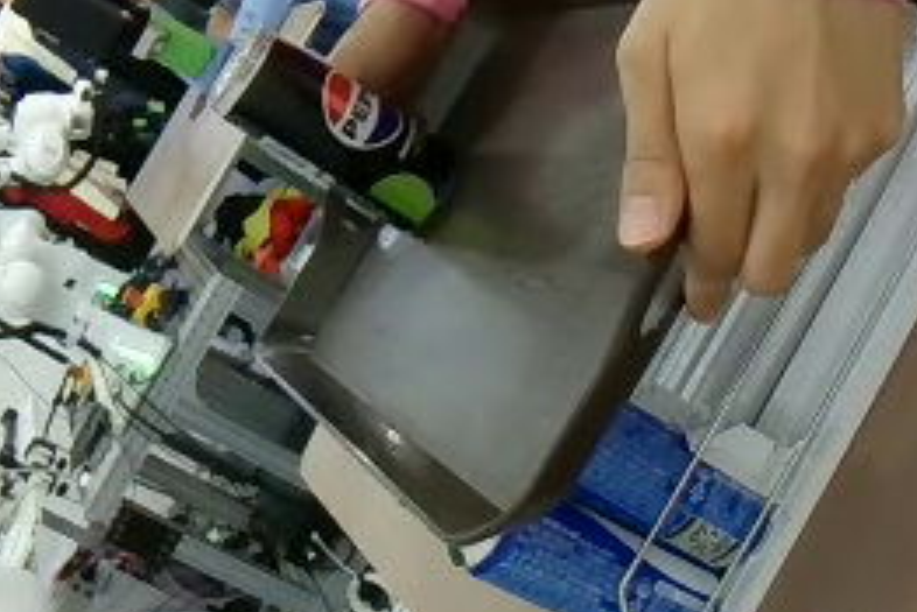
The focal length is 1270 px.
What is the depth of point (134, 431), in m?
2.671
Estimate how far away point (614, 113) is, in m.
0.632
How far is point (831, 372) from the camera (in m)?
0.641
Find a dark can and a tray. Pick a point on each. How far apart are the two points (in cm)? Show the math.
Dark can: at (278, 92), depth ~ 65.6 cm
Tray: at (474, 347), depth ~ 63.7 cm
Offset across the image ~ 17.2 cm
Depth offset = 65.6 - 63.7 = 1.9 cm
Distance = sqrt(offset across the image**2 + depth offset**2) = sqrt(17.2**2 + 1.9**2) = 17.3 cm
